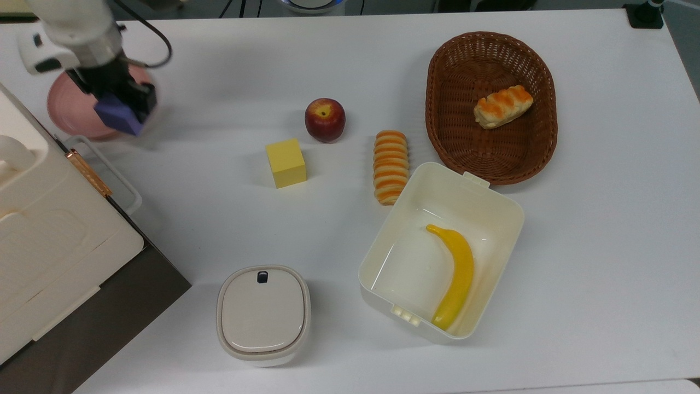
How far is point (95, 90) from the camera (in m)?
0.776
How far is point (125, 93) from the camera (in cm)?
77.0
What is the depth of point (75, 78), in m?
0.774
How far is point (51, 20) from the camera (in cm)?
59.2
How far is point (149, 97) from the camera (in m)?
0.770
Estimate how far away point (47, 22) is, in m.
0.599
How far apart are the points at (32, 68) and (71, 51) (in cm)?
5.7
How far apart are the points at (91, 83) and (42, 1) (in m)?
0.167
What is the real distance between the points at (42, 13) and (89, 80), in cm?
13.8
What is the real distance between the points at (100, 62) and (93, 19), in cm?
6.8
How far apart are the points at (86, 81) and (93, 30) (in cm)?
11.4
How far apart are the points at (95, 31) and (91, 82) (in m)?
0.109
